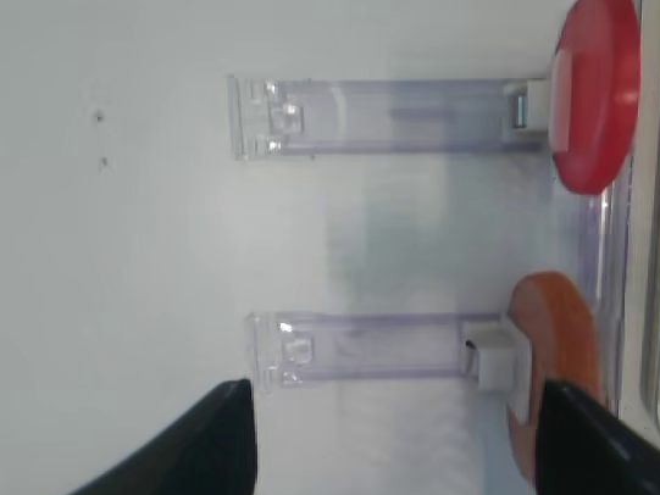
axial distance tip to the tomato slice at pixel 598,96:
4.8in.
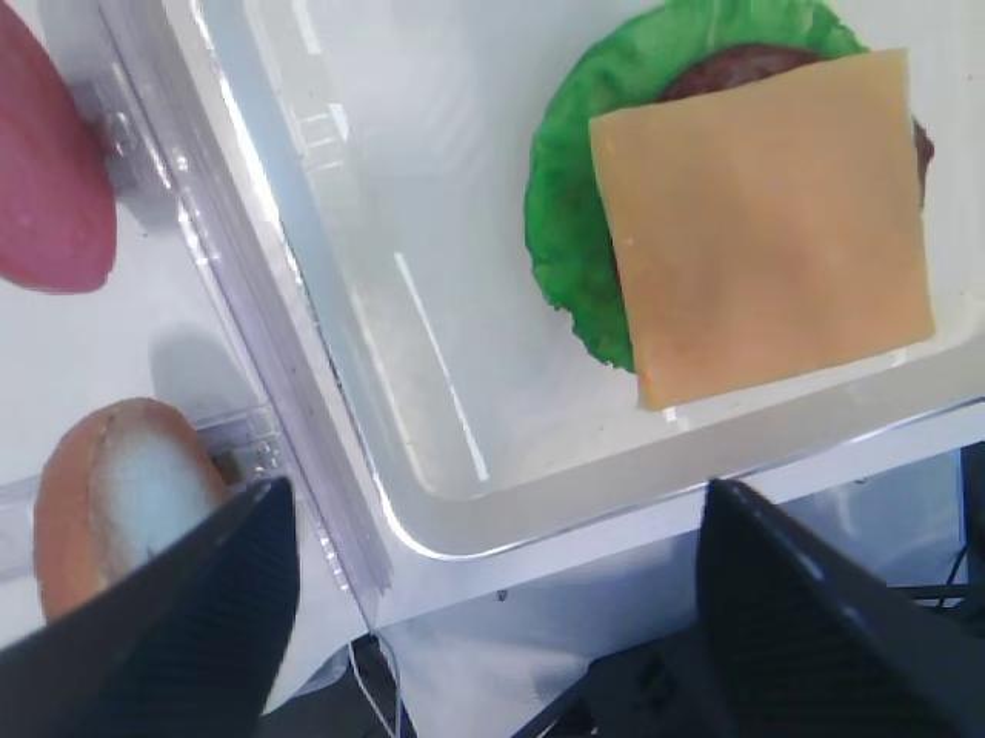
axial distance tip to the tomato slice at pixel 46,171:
3.1in.
